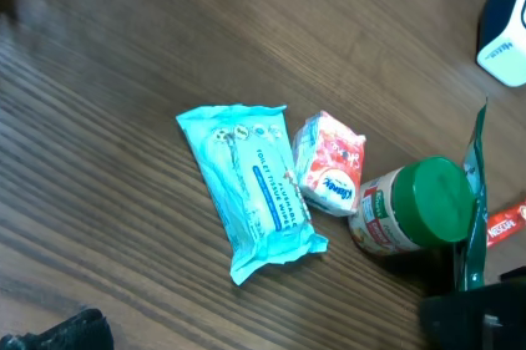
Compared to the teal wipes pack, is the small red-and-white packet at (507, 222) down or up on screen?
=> down
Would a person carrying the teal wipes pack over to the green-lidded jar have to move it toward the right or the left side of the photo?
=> right
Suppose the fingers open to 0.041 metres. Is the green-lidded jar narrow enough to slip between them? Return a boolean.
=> false
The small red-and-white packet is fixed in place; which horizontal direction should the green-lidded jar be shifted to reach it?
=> right
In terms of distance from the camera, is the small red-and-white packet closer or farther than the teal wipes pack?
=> farther
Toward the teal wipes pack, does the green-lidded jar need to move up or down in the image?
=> up
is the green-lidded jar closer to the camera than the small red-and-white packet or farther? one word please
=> closer
